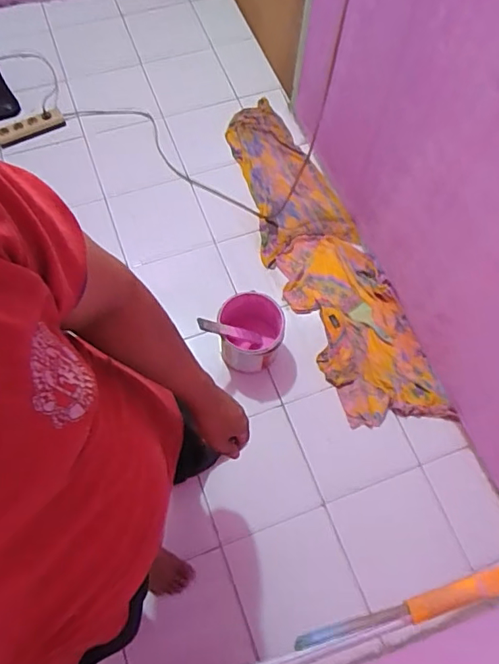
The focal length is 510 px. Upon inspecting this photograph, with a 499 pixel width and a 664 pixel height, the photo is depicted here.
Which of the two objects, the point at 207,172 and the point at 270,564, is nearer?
the point at 270,564

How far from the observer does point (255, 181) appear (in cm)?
171.7

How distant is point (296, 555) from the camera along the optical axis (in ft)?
4.30

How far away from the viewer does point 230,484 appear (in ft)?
4.54

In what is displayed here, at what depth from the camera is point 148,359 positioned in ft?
1.83

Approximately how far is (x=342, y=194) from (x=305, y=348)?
51.4cm

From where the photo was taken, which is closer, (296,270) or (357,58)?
(357,58)

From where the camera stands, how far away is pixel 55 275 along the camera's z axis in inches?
12.88

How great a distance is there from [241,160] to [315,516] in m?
1.17

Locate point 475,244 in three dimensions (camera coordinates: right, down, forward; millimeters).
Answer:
(553, -213, 1256)

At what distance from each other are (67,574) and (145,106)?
1.82 meters

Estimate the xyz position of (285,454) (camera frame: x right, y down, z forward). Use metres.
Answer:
(0.099, 0.340, 1.425)

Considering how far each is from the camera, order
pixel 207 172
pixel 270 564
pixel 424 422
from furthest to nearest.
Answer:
pixel 207 172, pixel 424 422, pixel 270 564

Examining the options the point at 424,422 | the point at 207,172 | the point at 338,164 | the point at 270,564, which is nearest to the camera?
the point at 270,564

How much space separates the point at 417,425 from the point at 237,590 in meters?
0.65

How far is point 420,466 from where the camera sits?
1395 millimetres

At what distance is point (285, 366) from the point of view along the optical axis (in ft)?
4.86

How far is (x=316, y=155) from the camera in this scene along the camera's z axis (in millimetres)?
1641

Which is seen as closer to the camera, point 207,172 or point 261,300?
point 261,300

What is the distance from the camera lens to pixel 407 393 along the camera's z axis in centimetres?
144.4

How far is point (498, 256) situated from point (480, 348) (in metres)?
0.24

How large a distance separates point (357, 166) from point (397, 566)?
1.11m

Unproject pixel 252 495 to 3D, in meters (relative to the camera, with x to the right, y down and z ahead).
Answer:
(0.008, 0.438, 1.376)
